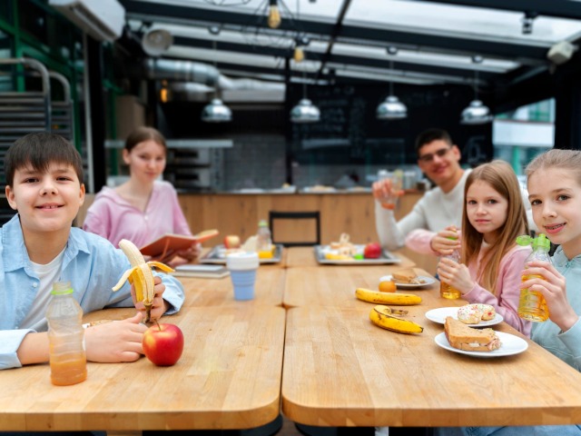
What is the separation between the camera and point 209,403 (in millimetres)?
913

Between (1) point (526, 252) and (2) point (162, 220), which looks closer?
(1) point (526, 252)

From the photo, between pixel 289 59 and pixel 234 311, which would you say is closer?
pixel 234 311

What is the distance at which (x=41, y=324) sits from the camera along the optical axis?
1354 mm

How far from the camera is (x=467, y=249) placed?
6.14 feet

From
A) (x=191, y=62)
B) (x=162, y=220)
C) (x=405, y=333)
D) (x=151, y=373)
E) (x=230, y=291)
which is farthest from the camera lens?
(x=191, y=62)

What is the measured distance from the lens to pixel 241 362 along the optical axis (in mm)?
1124

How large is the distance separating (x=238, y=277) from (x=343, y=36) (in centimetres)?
588

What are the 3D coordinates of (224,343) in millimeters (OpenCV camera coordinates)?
(-166, 316, 1257)

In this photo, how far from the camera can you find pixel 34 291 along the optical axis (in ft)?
4.35

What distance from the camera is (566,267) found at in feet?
4.79

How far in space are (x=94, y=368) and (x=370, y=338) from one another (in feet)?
2.17

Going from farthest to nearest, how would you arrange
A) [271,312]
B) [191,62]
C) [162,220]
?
[191,62], [162,220], [271,312]

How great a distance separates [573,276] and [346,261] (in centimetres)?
115

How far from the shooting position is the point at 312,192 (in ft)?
19.1

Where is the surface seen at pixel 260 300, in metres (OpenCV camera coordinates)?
(-0.11, 0.29, 1.75)

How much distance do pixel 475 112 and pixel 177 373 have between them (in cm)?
724

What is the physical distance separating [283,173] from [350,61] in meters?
2.65

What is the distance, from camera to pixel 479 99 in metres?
9.54

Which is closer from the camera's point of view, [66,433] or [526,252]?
[66,433]

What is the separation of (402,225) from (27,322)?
7.15ft

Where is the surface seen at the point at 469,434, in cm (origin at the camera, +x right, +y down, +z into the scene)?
(47, 57, 132)

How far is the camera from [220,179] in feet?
33.6
